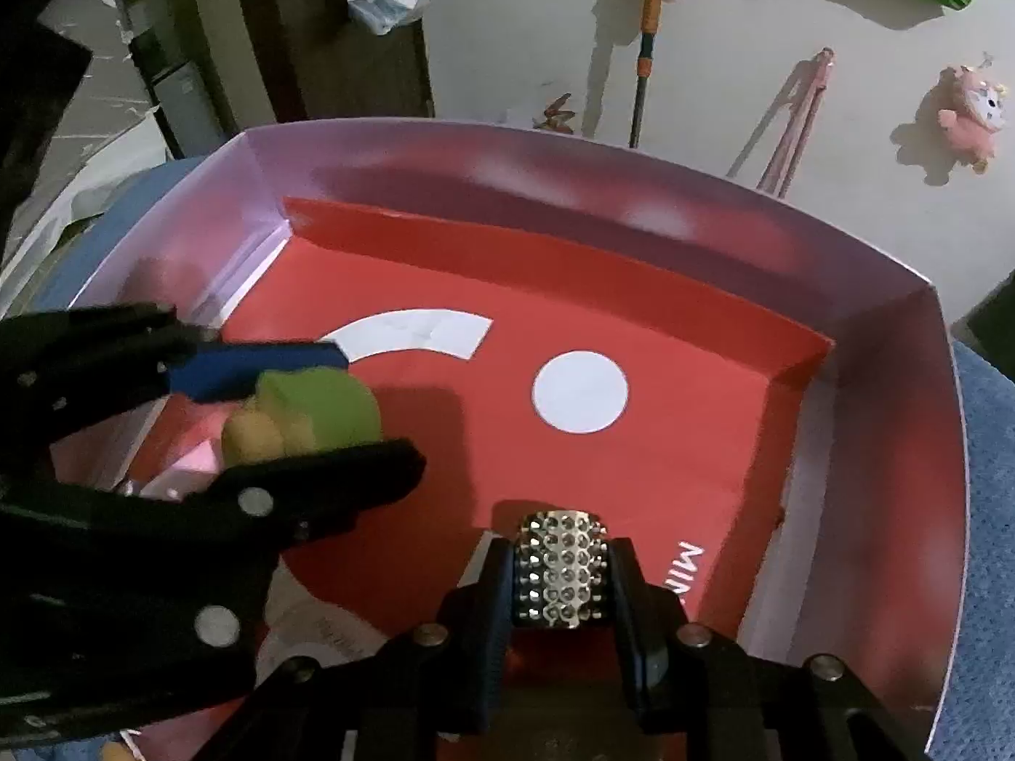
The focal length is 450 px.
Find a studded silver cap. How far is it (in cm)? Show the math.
Position in the image: (559, 552)
Endpoints: (562, 628), (564, 509)
Size in the image = √((564 − 562)² + (628 − 509)²) = 119 px
Real size ≈ 3.0 cm
Depth = focal length × real size ÷ size in the image = 450 × 3.0 ÷ 119 = 11.3 cm
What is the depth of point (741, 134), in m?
0.86
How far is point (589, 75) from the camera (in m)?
0.88
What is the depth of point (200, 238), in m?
0.16
